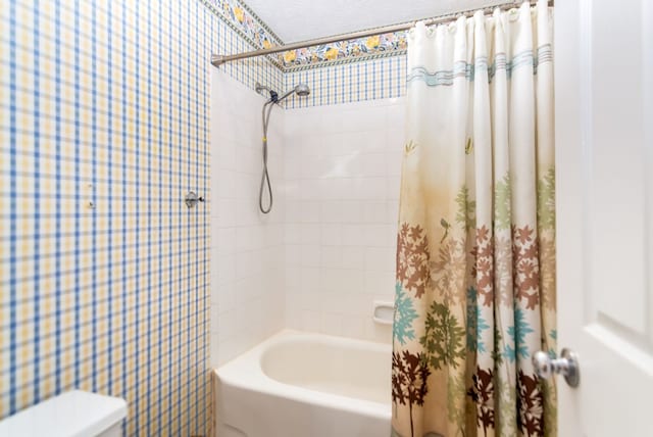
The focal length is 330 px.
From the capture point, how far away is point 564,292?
73cm

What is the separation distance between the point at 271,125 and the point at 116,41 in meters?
1.07

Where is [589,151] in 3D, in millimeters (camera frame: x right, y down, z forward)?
(485, -123, 618)

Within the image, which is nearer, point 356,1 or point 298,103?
point 356,1

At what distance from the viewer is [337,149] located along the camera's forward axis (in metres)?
2.17

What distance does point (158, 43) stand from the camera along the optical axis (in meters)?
1.32

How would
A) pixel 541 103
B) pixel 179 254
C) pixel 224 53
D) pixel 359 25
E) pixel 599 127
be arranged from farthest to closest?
1. pixel 359 25
2. pixel 224 53
3. pixel 179 254
4. pixel 541 103
5. pixel 599 127

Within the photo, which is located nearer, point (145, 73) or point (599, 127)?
point (599, 127)

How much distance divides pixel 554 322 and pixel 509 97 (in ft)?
2.74

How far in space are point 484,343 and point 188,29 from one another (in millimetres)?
1769

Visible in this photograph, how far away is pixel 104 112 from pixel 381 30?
3.57 feet

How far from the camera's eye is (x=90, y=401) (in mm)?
950

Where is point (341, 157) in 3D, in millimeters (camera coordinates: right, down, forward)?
(96, -392, 2162)

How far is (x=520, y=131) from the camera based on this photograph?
3.98 ft

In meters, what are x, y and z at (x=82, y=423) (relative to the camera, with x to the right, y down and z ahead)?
(-0.61, 0.51, 0.84)

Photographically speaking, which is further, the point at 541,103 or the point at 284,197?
the point at 284,197

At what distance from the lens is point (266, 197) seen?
2102 millimetres

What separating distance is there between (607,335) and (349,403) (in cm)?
106

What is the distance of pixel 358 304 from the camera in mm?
2148

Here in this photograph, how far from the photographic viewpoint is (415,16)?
1.97 meters

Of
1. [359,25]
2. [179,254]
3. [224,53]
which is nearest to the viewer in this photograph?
[179,254]

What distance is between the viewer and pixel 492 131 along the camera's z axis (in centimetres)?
127

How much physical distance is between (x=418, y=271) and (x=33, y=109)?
136 centimetres
